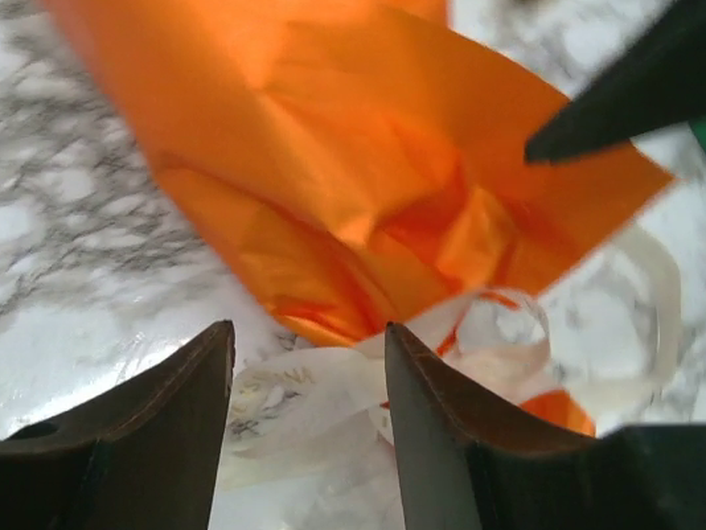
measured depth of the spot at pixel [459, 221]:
29 cm
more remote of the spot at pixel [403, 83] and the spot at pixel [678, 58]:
The spot at pixel [403, 83]
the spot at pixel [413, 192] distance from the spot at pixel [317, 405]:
11 cm
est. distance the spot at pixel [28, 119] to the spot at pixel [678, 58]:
34 cm
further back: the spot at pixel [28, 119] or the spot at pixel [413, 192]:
The spot at pixel [28, 119]
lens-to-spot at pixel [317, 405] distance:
25 cm
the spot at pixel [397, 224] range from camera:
26 cm
